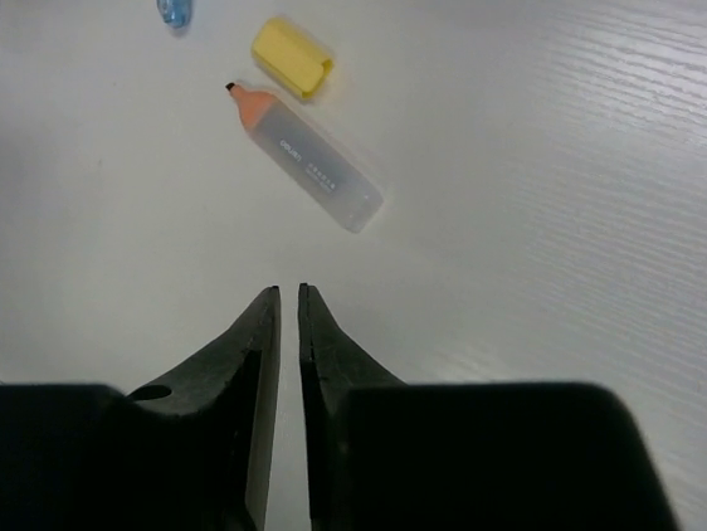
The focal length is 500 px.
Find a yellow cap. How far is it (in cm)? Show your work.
Position in the image: (283, 52)
Opposite edges: (274, 78), (307, 36)
Apparent span = √((307 − 274)² + (78 − 36)²) = 53 px
Physical span ≈ 2.5 cm
Depth = focal length × physical span ÷ apparent span = 500 × 2.5 ÷ 53 = 23.6 cm
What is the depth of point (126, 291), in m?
0.310
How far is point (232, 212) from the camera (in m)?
0.273
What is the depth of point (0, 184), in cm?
35.4
